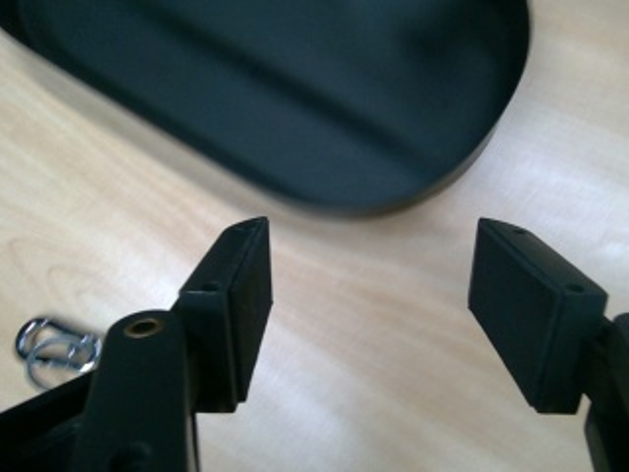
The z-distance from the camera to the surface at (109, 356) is 6.3 cm.
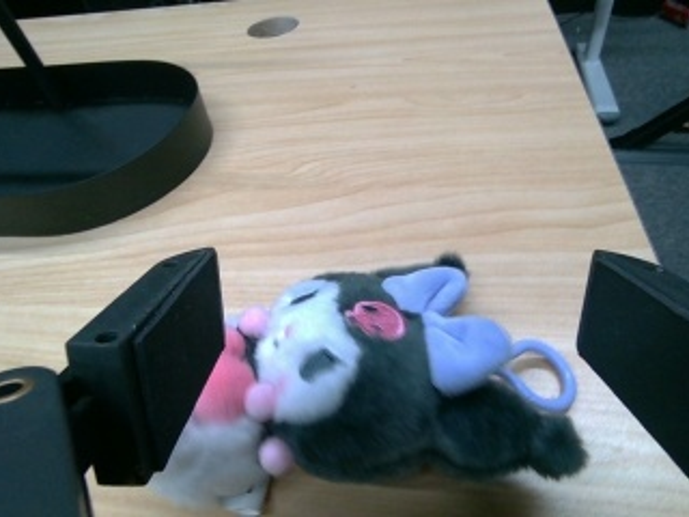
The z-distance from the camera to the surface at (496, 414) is 11.2 cm.
